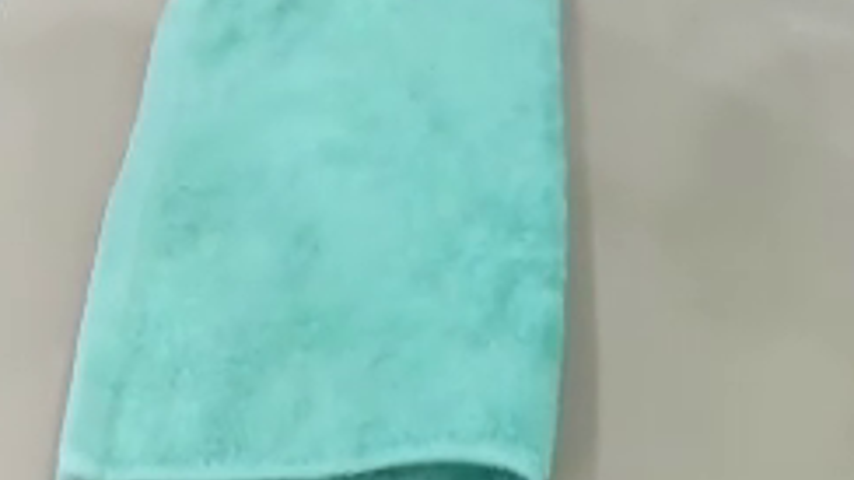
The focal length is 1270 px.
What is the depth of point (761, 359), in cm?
45.4
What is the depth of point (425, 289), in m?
0.458
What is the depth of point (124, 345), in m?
0.437
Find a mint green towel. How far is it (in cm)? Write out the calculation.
Position in the image: (327, 278)
Endpoints: (103, 229), (565, 229)
Size in pixels = 565 − 103 = 462 px
Real size ≈ 17.8 cm
Distance = focal length × real size ÷ size in pixels = 1270 × 17.8 ÷ 462 = 48.9 cm
